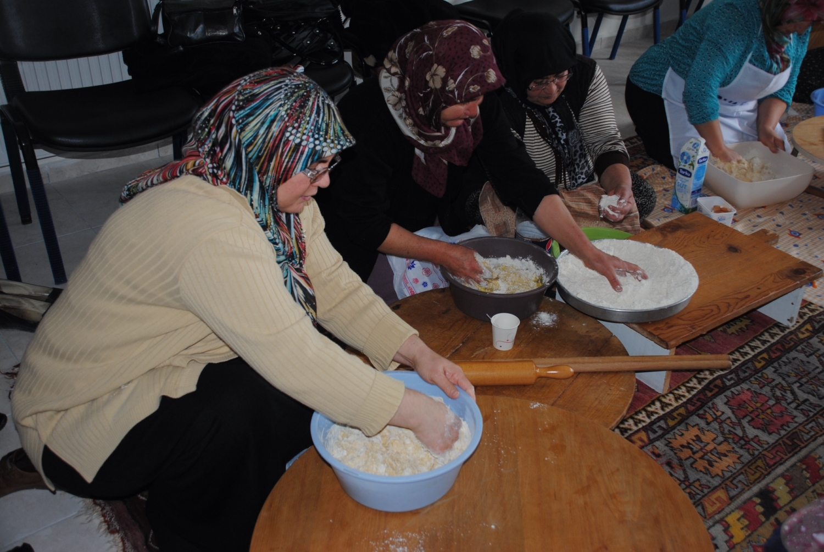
please estimate depth for the round metal tray at pixel 619,312
Give it in meters.
Answer:
2.5 meters.
Would you say point 602,472 or point 700,254 is farther from the camera?
Answer:
Point 700,254.
Kindly provide the distance between the round metal tray at pixel 619,312 and point 276,307. Give it in meters.
Answer:
1.1 meters.
Please report the distance between the lens and point 524,422. Give it in meters.
Answer:
2.0 meters.
